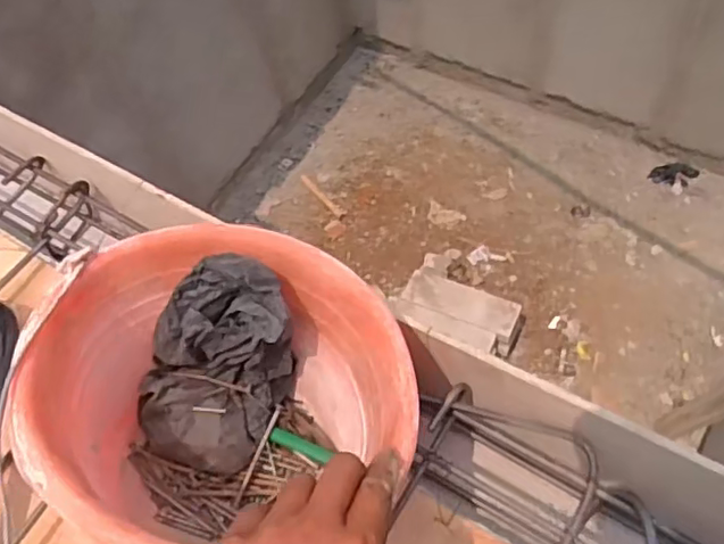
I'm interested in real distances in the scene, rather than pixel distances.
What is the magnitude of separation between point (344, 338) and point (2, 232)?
45.7 centimetres

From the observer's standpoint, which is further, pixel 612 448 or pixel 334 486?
pixel 612 448

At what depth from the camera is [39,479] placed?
0.36 meters

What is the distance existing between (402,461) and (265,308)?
146mm

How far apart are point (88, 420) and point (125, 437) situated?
55 millimetres

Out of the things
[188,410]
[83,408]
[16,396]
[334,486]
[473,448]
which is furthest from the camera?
[473,448]

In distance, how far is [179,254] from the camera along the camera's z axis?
493 millimetres

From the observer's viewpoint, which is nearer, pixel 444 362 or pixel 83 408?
pixel 83 408

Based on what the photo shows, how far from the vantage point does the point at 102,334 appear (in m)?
0.48

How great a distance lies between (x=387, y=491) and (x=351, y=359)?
151 mm

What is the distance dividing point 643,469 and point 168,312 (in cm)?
35.6

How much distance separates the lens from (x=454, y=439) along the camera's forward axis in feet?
2.06

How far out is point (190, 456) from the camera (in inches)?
20.13

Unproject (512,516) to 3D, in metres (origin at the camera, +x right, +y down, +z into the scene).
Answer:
(0.129, 0.210, 0.580)

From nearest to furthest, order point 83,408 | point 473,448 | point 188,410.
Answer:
point 83,408
point 188,410
point 473,448

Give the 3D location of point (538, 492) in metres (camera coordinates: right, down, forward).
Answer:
(0.155, 0.194, 0.593)

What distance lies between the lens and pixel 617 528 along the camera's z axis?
1.840ft

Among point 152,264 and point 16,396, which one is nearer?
point 16,396

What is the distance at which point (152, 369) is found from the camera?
20.75 inches

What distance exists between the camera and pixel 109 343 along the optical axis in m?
0.48

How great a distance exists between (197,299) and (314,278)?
0.09 m

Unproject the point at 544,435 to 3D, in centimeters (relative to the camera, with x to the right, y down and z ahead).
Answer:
(14.4, 12.8, 53.0)

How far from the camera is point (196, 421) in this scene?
0.51 metres
